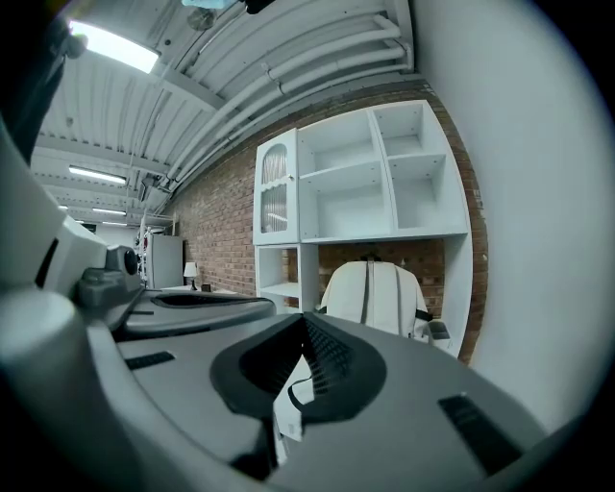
<question>Which would the camera see as farther away: pixel [404, 235] or pixel [307, 226]?</question>
<answer>Pixel [307, 226] is more distant.</answer>
<question>depth of pixel [379, 122]
In centimetres, please.</question>
<answer>Estimated at 58.9 centimeters.</answer>
<question>What's the camera's distance to pixel [251, 147], in centimetres?</question>
<answer>Its depth is about 137.8 centimeters.</answer>
<question>I wonder if pixel [192, 129] is further away from the camera than pixel [327, 224]. Return a boolean.</question>
<answer>True</answer>
<question>How far does the camera sit from pixel [187, 212], in centimetres?</question>
<answer>It's roughly 207.2 centimeters from the lens.</answer>
<question>Report the point-to-point distance between pixel [187, 212] and pixel [192, 129]. In centimetres, please.</question>
<answer>It comes to 133.8 centimeters.</answer>
